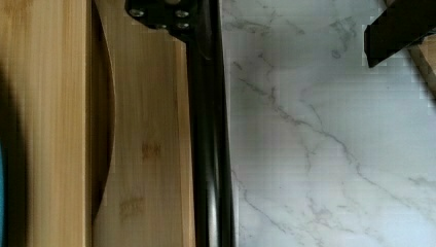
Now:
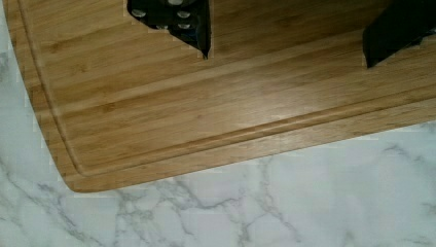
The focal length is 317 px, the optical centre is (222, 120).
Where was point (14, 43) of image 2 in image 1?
out of view
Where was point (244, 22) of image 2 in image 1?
out of view
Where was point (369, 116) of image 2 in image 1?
out of view
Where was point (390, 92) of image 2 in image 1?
out of view
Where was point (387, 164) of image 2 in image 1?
out of view
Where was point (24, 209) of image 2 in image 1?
[387, 216]
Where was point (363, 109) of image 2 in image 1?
out of view
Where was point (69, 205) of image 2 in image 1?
out of view
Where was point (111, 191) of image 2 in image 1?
out of view
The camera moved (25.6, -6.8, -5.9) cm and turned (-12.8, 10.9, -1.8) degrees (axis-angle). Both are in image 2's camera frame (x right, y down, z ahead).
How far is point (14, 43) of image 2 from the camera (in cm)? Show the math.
Match in image 1: out of view, so can't triangulate
Depth by eye ≈ 26.9 cm
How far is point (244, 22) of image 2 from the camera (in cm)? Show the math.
Match in image 1: out of view, so can't triangulate
Depth by eye ≈ 23.8 cm
